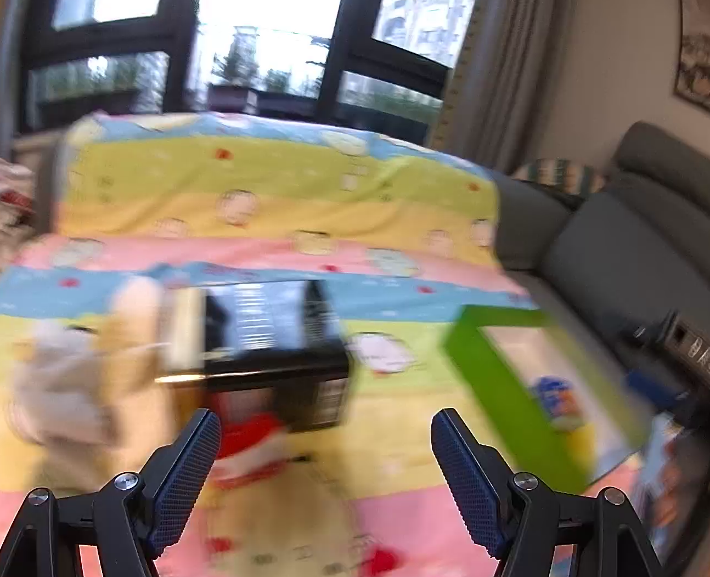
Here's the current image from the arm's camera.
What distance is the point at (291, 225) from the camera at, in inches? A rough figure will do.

25in

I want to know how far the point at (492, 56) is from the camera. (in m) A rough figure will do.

0.97m

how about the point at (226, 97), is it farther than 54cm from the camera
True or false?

true

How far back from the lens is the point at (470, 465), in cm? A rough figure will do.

8cm

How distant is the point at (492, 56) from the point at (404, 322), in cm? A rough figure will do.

114cm

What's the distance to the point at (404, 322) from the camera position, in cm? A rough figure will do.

47cm

